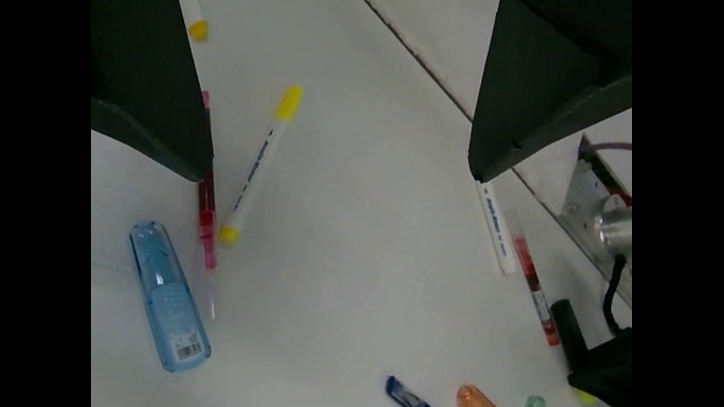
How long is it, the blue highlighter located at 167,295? 8.4 centimeters
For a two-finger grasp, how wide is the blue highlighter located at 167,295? 2.4 centimeters
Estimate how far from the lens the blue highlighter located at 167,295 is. 26.4 centimeters
